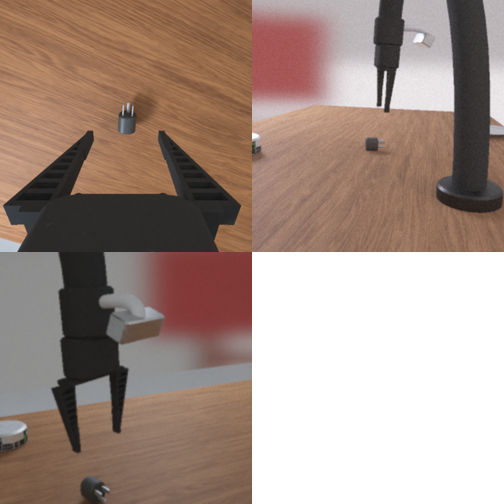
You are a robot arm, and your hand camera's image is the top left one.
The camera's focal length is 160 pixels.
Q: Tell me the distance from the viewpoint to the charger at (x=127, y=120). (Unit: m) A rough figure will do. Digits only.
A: 0.22
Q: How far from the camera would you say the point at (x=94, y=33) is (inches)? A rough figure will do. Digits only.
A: 8
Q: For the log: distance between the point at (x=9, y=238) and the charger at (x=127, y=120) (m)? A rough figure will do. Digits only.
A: 0.46
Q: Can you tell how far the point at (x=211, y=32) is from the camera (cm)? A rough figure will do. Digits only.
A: 19
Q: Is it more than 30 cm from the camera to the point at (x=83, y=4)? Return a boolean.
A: false
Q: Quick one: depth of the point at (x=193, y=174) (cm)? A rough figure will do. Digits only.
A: 10
